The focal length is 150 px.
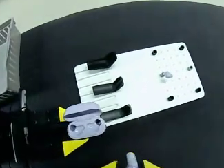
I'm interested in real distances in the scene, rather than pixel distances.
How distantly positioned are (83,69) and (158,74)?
179 mm

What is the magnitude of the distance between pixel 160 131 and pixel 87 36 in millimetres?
306

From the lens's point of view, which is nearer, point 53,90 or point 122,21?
point 53,90

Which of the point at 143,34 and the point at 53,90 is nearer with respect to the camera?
the point at 53,90

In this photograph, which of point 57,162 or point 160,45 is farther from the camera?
point 160,45

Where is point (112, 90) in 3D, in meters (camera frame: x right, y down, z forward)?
(0.000, 0.012, 0.314)

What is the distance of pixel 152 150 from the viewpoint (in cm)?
29.4

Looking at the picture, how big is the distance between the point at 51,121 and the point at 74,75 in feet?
0.602

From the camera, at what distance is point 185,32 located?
377 millimetres

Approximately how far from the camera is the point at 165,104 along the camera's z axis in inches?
12.44

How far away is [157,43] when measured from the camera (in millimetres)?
366

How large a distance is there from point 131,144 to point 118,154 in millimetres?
37

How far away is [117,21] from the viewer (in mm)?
393

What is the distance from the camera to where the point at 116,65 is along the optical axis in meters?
0.347

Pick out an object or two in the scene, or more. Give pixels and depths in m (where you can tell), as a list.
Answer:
- open case (86, 122): 0.176 m
- small white earbud (130, 165)
- board (143, 73): 0.338 m

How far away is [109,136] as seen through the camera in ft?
1.011

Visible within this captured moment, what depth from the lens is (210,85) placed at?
1.080 feet

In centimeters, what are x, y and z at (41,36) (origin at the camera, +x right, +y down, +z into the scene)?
(-22.2, -15.5, 39.9)
